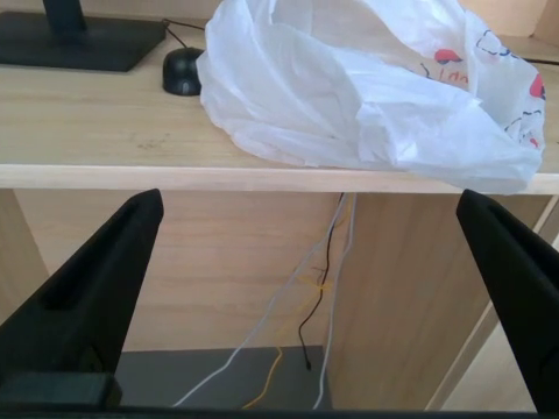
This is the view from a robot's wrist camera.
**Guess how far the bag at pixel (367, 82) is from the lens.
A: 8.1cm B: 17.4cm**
B: 17.4cm

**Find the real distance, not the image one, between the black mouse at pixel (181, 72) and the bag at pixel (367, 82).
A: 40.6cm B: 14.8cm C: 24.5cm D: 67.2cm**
C: 24.5cm

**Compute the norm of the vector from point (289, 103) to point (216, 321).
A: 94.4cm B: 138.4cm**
A: 94.4cm

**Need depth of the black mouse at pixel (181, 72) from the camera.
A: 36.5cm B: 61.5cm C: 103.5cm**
A: 36.5cm

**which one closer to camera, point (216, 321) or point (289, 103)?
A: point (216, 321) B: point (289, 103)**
B: point (289, 103)

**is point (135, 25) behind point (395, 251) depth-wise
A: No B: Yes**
A: No

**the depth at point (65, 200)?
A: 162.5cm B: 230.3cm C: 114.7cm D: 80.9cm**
D: 80.9cm

